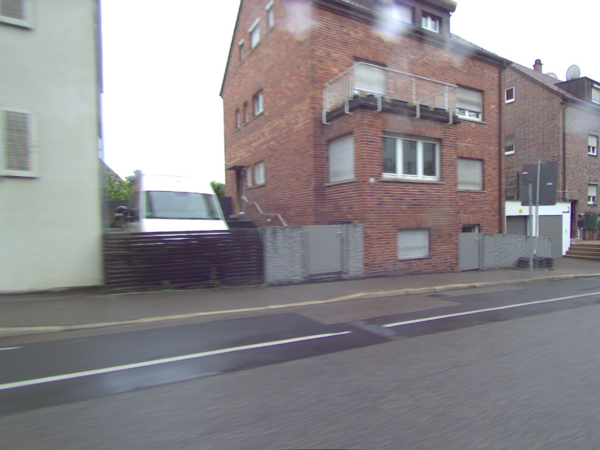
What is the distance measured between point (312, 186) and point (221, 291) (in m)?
5.01

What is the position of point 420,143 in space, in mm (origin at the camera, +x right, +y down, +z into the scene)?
(3802, -2459, 11435)

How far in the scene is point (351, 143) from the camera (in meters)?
10.7

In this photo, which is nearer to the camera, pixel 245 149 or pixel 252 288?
pixel 252 288

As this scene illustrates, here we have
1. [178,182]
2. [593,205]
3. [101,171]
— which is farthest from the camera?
[593,205]

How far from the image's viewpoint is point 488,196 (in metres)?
15.8

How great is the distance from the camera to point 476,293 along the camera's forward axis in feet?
28.0

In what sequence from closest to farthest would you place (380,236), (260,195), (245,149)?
1. (380,236)
2. (260,195)
3. (245,149)

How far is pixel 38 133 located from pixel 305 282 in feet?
20.2

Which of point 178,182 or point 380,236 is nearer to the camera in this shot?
point 178,182

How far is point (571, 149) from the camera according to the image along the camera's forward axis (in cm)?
2011

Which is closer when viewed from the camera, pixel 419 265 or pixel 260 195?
pixel 419 265

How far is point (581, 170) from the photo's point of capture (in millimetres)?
20641

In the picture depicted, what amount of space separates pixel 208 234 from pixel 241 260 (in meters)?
0.97

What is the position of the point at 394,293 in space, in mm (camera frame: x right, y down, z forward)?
(2195, 1521, 8406)

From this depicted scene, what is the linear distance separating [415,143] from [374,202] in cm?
258

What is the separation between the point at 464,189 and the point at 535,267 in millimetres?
3966

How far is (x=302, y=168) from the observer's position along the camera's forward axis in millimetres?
12268

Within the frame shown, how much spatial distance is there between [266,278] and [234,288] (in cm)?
90

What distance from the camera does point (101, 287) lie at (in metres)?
7.28

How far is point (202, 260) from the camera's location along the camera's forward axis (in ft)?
26.9

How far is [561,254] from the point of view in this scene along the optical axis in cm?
1829

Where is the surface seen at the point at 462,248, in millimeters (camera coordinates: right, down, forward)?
(5513, 775, 12203)
